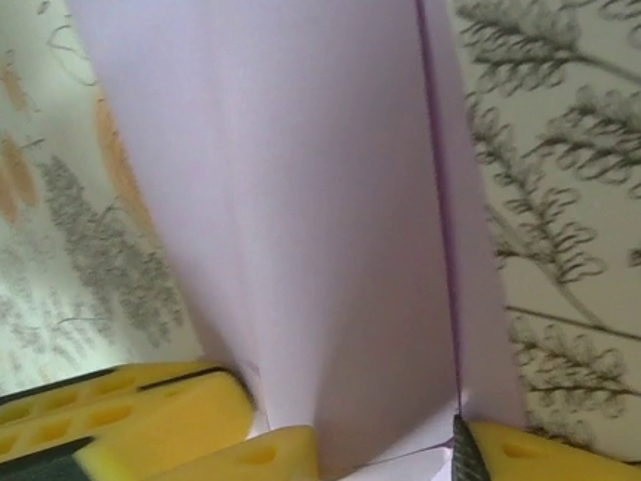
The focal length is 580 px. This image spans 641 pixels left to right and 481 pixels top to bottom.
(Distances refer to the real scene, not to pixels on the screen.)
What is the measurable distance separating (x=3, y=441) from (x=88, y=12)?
0.097 metres

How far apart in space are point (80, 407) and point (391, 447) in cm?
7.8

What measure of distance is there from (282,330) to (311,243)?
0.023 metres

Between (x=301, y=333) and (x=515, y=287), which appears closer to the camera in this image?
(x=515, y=287)

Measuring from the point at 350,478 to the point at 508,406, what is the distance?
0.043m

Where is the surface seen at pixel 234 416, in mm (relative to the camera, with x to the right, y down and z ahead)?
(-20, 42, 143)

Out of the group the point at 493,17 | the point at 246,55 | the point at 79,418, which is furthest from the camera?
the point at 79,418

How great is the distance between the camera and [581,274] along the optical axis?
0.219ft

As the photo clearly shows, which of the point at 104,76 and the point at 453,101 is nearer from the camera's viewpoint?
the point at 453,101

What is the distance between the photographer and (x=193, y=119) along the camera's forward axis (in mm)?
116

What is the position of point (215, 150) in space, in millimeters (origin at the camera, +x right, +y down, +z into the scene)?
(-20, -17, 113)

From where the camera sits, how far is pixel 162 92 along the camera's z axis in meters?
0.122

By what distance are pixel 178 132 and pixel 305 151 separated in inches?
1.69

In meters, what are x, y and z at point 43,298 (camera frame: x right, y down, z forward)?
(-0.126, 0.026, 0.279)

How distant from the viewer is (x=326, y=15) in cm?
7.9

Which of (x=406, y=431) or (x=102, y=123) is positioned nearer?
(x=406, y=431)

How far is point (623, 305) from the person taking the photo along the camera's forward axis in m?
0.064

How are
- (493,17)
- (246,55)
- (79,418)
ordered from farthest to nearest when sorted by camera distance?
(79,418) → (246,55) → (493,17)

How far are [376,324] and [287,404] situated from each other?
36 mm

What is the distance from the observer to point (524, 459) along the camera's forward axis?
0.073 m

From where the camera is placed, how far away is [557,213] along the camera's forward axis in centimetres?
6.6

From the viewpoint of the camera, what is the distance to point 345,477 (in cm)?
11.4

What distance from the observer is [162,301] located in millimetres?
171
